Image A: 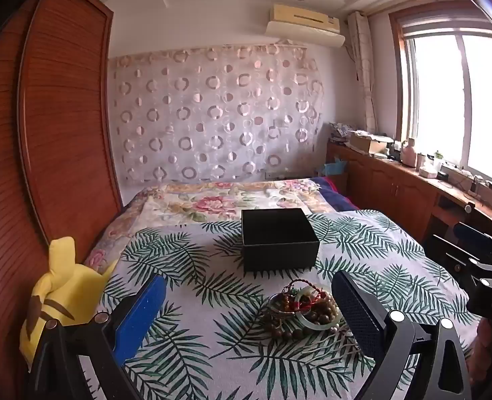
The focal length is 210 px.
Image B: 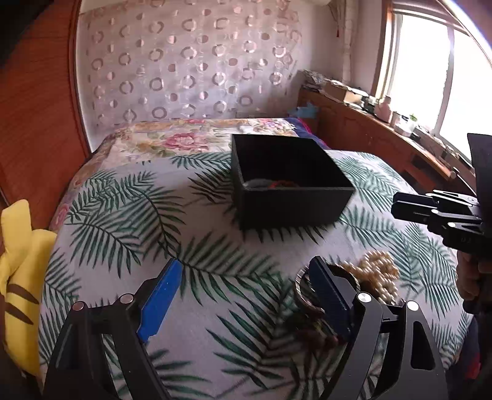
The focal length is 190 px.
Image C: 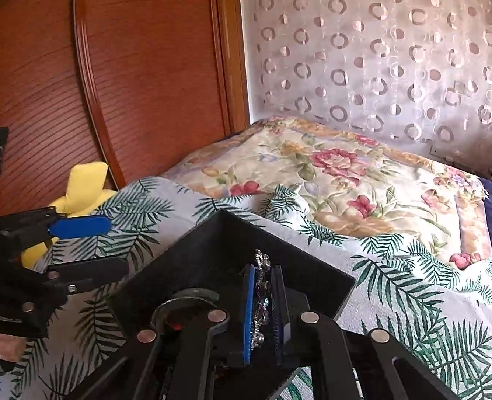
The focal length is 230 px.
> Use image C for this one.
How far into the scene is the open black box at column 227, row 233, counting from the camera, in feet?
0.6ft.
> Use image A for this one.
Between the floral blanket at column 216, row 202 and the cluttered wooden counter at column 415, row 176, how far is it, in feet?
4.6ft.
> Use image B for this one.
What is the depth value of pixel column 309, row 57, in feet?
5.1ft.
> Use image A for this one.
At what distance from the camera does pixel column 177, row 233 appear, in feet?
1.5ft.
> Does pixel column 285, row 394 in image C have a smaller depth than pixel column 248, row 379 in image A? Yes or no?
Yes.
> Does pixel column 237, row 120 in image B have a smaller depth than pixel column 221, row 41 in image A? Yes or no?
Yes.
